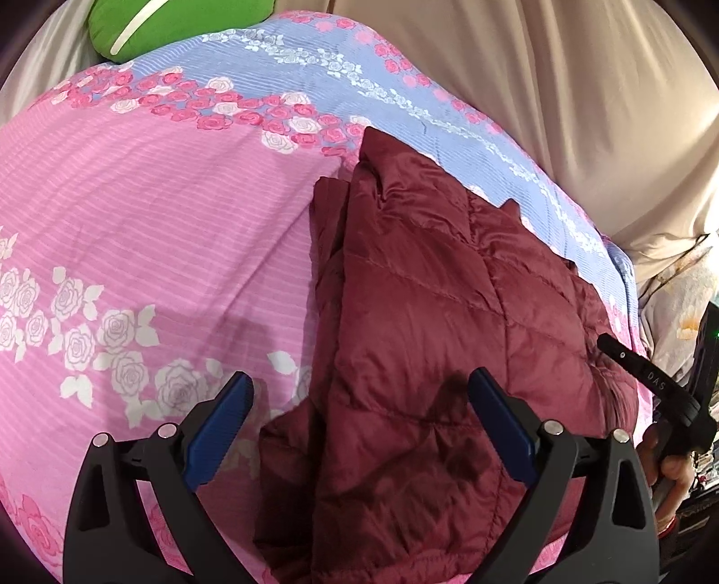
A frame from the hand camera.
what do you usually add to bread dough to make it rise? yeast
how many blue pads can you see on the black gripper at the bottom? two
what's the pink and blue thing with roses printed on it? a bedspread
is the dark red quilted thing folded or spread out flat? folded
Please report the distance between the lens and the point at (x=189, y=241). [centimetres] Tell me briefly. Estimated at 13.2 centimeters.
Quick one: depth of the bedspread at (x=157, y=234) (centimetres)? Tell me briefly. Depth: 12.5 centimeters.
